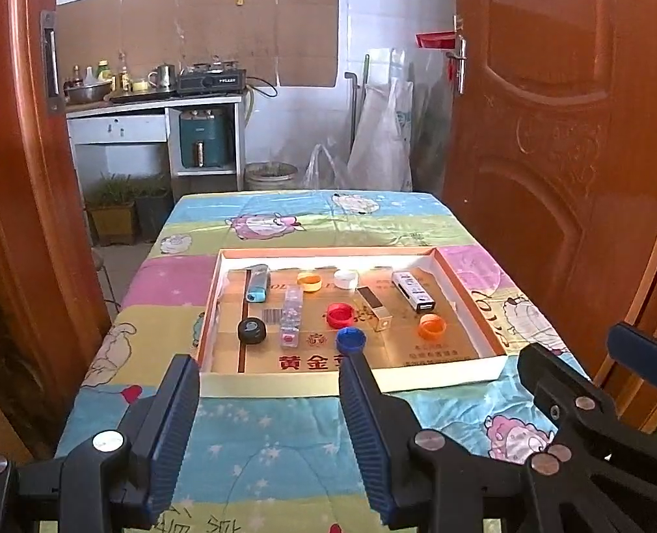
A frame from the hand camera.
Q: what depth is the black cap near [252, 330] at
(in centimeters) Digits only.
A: 40.1
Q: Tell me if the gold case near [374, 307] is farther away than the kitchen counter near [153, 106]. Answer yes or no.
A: no
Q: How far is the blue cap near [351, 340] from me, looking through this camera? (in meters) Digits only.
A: 0.403
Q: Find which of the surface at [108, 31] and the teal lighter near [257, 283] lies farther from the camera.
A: surface at [108, 31]
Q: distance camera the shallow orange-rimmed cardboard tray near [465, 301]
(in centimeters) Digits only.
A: 45.7
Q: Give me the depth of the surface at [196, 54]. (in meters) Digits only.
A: 1.911
